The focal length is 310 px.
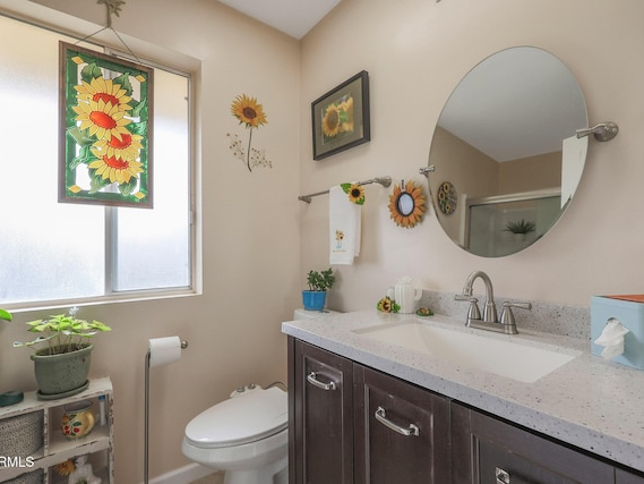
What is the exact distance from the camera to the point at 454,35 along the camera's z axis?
1223mm

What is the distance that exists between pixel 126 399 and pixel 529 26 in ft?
7.16

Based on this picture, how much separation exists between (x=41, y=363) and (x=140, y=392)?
1.51 feet

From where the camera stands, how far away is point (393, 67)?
1451 mm

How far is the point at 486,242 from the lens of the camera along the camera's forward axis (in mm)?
1123

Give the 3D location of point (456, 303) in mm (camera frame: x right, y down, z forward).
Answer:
(514, 234, 1194)

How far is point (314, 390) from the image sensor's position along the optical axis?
1032 mm

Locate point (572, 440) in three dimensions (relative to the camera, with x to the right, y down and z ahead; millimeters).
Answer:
(386, 306, 487)

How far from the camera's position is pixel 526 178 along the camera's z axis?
3.39 ft

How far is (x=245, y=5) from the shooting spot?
172cm

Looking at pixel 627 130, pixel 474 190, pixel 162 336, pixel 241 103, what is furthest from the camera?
pixel 241 103

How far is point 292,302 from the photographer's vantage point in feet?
6.51

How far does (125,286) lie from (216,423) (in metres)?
0.82

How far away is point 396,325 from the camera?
1.15 metres

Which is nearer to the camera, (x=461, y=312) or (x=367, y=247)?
(x=461, y=312)

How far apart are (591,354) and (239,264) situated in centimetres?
153

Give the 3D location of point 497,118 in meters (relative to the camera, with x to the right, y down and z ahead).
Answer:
(0.63, -0.44, 1.12)

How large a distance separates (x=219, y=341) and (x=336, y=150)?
1244mm

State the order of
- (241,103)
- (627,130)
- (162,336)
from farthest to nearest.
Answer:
(241,103)
(162,336)
(627,130)

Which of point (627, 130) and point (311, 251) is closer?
point (627, 130)

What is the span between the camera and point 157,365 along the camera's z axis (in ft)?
4.61

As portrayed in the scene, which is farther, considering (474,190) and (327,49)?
(327,49)

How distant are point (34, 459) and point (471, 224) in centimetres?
180
